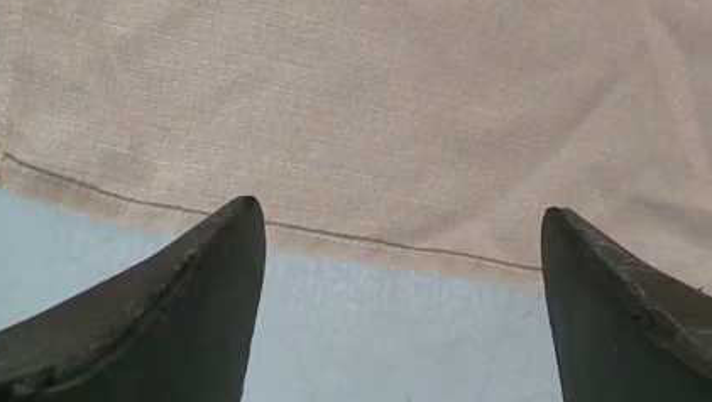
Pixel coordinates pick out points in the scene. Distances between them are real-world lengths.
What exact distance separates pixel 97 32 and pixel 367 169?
103 millimetres

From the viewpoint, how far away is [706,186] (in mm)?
321

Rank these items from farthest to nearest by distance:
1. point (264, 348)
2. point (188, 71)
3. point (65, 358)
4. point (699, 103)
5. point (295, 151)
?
point (699, 103) → point (264, 348) → point (295, 151) → point (188, 71) → point (65, 358)

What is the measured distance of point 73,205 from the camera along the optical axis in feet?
0.792

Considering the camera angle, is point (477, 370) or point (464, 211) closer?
point (464, 211)

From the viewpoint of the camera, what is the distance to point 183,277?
106 millimetres

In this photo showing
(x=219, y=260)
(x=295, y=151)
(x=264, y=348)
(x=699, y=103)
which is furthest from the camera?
(x=699, y=103)

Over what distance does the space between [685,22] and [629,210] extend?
84 mm

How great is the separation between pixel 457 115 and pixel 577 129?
5.5cm

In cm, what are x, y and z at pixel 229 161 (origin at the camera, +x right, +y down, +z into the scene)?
(-4.3, -1.4, 25.1)

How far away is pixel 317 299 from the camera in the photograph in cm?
28.1

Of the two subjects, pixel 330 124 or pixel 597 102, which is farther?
pixel 597 102

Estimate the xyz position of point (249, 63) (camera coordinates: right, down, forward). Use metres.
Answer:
(-0.035, -0.046, 0.241)

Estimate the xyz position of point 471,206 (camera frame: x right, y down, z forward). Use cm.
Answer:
(4.6, 0.2, 28.7)

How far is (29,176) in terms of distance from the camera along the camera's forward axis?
234 millimetres

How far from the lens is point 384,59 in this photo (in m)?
0.255

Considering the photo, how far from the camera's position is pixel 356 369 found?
0.298 meters

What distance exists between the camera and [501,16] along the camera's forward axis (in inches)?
10.31

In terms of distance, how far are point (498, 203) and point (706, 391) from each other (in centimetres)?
22.6

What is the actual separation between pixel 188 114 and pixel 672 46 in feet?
0.642

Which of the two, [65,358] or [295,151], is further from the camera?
[295,151]

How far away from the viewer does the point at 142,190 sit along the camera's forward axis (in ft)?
0.808

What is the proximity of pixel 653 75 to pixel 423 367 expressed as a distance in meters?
0.155
